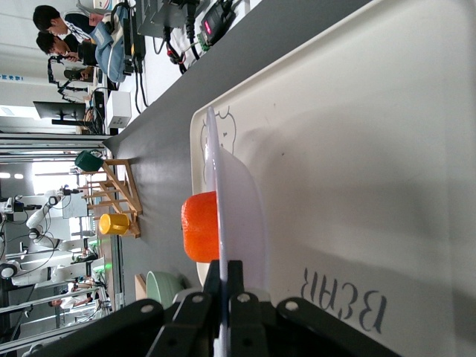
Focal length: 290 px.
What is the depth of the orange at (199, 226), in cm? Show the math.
Real span ≈ 5.1 cm
Endpoints: (197, 194), (202, 262)
Span in the image = √((202 − 197)² + (262 − 194)²) = 68 px
Distance = focal length × real span / span in the image = 290 × 5.1 / 68 = 21.8 cm
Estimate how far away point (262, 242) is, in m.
0.155
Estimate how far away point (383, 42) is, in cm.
17.8
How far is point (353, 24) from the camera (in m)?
0.191
